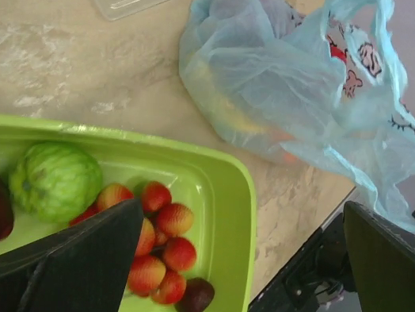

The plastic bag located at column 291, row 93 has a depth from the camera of 34 centimeters.
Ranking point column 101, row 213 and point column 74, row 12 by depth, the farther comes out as point column 74, row 12.
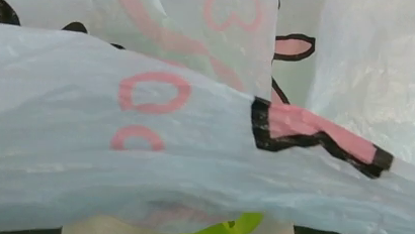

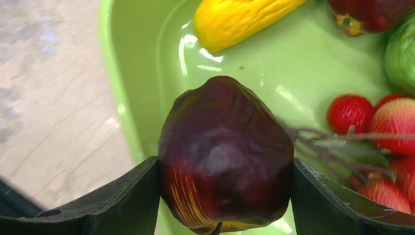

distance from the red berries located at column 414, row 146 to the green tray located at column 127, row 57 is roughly 21 centimeters
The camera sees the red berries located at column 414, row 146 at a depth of 17 centimeters.
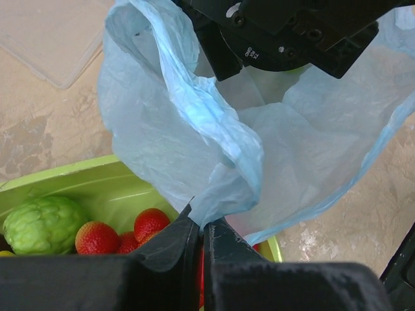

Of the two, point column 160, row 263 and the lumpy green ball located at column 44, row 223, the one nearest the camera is point column 160, row 263.
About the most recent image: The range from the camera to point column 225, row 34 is 13 centimeters.
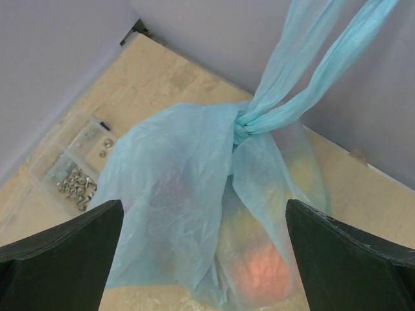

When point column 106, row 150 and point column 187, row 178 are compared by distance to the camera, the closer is point column 187, row 178.
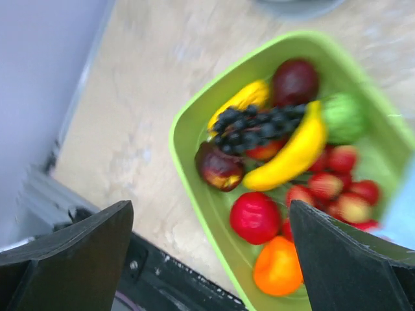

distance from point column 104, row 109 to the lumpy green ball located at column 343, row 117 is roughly 49 centimeters
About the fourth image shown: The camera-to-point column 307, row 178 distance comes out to 23 centimeters.
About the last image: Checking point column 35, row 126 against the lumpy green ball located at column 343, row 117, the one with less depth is the lumpy green ball located at column 343, row 117.
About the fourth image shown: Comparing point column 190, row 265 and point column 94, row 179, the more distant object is point column 94, row 179.
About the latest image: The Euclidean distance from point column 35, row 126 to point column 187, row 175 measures 45 centimeters.
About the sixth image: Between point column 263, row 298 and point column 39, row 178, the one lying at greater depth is point column 39, row 178.
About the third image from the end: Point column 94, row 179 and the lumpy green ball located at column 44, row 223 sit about 6 centimeters from each other.
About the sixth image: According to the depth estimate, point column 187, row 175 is 43 centimeters from the camera.
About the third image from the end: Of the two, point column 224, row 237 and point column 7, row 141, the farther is point column 7, row 141.
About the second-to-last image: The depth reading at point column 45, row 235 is 9 centimeters.
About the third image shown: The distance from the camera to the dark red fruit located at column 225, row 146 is 11 centimeters.
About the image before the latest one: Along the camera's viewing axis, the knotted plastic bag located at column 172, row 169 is 21 centimeters out.
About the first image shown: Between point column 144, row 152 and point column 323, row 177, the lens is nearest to point column 144, row 152.
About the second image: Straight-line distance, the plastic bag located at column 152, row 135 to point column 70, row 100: 2 centimeters.
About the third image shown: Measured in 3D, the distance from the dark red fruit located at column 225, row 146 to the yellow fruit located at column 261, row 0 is 13 centimeters.
